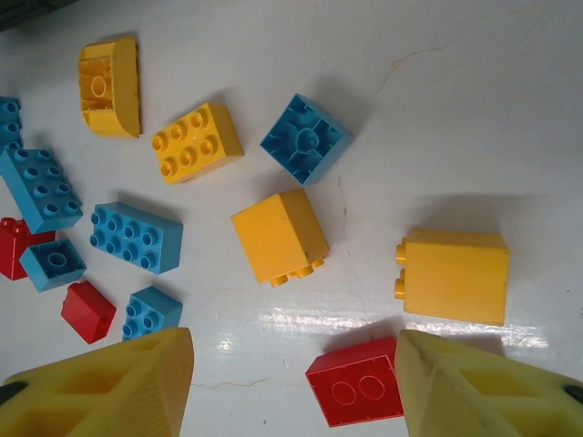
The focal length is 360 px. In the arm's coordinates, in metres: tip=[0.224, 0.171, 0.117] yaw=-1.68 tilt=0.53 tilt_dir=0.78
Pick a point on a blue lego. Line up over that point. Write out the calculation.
Blue lego: at (144, 238)
Where the gripper would land: (376, 257)
Error right in the image ≈ -0.142 m
Error up in the image ≈ 0.001 m
Image right, in the arm's axes = (cos(yaw), sin(yaw)) = (cos(-1.68), sin(-1.68)) = (-0.109, -0.994)
Image up, in the arm's axes = (-sin(yaw), cos(yaw)) = (0.994, -0.109)
Move = error right × image right + error up × image up = -0.142 × (-0.109, -0.994) + 0.001 × (0.994, -0.109) = (0.016, 0.141) m
Target = tip + move = (0.224, 0.171) + (0.016, 0.141) = (0.240, 0.312) m
Length of the move = √(0.016² + 0.141²) = 0.142 m
Lined up to begin with (within 0.02 m)? 0.142 ≥ 0.02, so no
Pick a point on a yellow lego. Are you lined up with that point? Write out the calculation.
Yellow lego: at (280, 234)
Where the gripper would land: (376, 257)
Error right in the image ≈ -0.041 m
Error up in the image ≈ 0.015 m
Image right, in the arm's axes = (cos(yaw), sin(yaw)) = (cos(-1.68), sin(-1.68)) = (-0.109, -0.994)
Image up, in the arm's axes = (-sin(yaw), cos(yaw)) = (0.994, -0.109)
Move = error right × image right + error up × image up = -0.041 × (-0.109, -0.994) + 0.015 × (0.994, -0.109) = (0.019, 0.039) m
Target = tip + move = (0.224, 0.171) + (0.019, 0.039) = (0.243, 0.210) m
Length of the move = √(0.019² + 0.039²) = 0.043 m
Lined up (within 0.02 m)? 0.043 ≥ 0.02, so no
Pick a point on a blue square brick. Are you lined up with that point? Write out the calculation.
Blue square brick: at (304, 140)
Where the gripper would land: (376, 257)
Error right in the image ≈ -0.036 m
Error up in the image ≈ 0.060 m
Image right, in the arm's axes = (cos(yaw), sin(yaw)) = (cos(-1.68), sin(-1.68)) = (-0.109, -0.994)
Image up, in the arm's axes = (-sin(yaw), cos(yaw)) = (0.994, -0.109)
Move = error right × image right + error up × image up = -0.036 × (-0.109, -0.994) + 0.060 × (0.994, -0.109) = (0.064, 0.029) m
Target = tip + move = (0.224, 0.171) + (0.064, 0.029) = (0.288, 0.200) m
Length of the move = √(0.064² + 0.029²) = 0.070 m
Lined up (within 0.02 m)? 0.070 ≥ 0.02, so no
